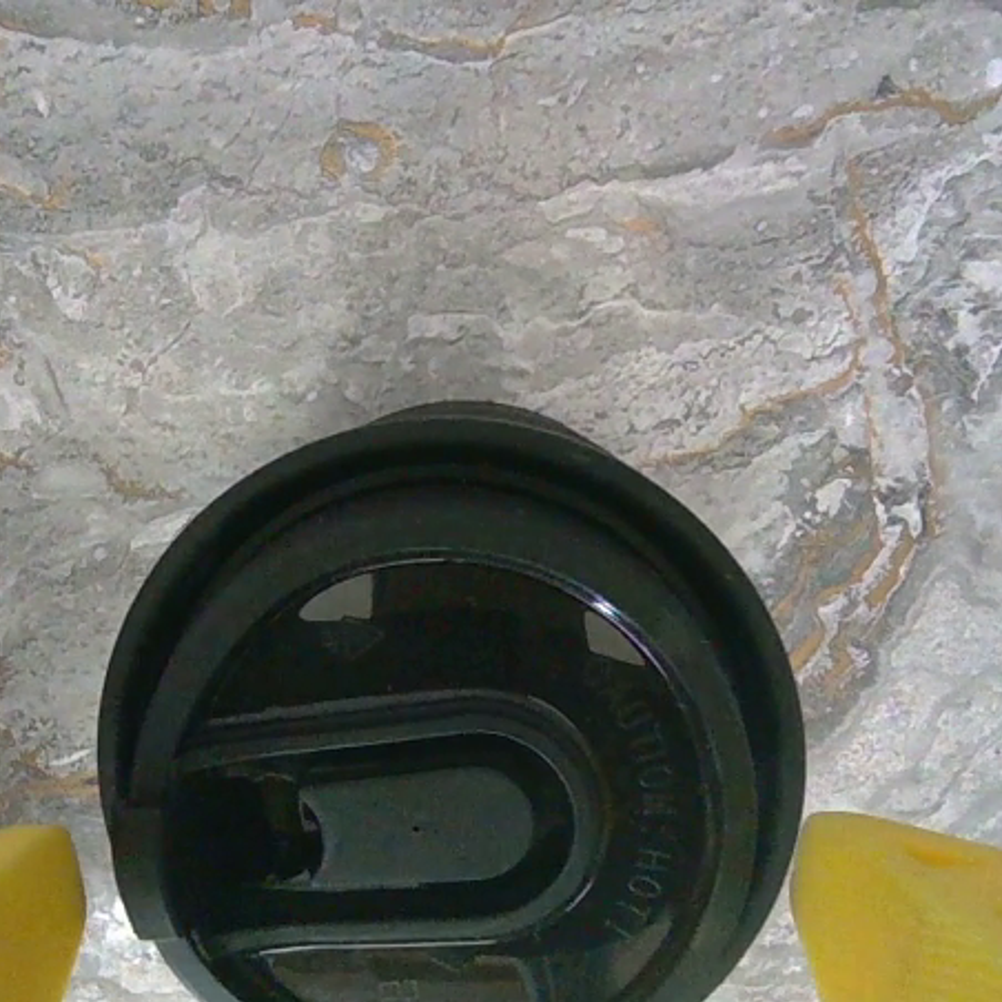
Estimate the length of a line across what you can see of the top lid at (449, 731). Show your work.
True size ≈ 8.4 cm
Edges: (102, 735), (798, 728)
Size in the image = √((798 − 102)² + (735 − 728)²) = 696 px
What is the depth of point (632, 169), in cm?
16.9
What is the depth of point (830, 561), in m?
0.19
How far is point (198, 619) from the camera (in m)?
0.10
